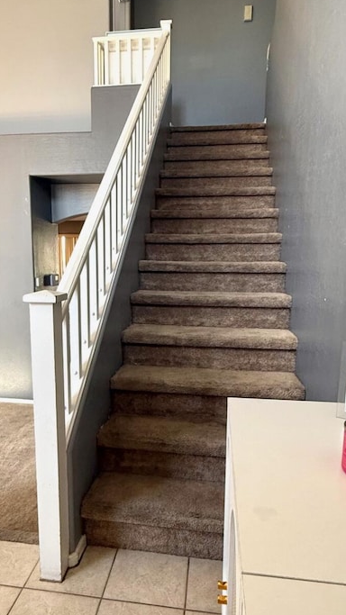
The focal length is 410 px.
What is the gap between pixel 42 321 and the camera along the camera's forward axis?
1.38m

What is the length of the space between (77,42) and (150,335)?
144 inches

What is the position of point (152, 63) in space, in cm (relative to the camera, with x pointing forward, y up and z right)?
(313, 178, -16)

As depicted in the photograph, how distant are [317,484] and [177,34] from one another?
6.10 m

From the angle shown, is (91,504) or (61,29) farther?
(61,29)

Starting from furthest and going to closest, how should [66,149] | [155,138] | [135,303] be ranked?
[66,149]
[155,138]
[135,303]

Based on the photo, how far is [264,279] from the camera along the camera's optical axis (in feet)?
8.77

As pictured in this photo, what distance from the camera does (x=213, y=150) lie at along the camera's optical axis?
3.75 metres

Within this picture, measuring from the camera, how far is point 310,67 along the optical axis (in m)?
2.07

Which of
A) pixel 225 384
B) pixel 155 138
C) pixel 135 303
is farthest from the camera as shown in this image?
pixel 155 138

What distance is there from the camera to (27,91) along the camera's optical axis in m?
4.49

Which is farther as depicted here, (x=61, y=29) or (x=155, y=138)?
(x=61, y=29)

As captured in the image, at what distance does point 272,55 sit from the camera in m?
3.59

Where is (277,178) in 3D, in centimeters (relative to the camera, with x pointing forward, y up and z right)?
(303, 90, 74)

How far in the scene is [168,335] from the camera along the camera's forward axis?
7.50 feet

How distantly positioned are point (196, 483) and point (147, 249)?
1.64m

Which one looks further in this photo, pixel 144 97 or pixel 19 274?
pixel 19 274

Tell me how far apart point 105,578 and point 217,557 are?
46cm

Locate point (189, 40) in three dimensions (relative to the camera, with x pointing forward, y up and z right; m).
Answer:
(5.49, 3.40, 0.19)

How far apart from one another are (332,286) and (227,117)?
183 inches

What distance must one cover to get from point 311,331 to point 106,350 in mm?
962

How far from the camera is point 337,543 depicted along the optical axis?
0.62 m

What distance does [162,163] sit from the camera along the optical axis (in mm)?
3624
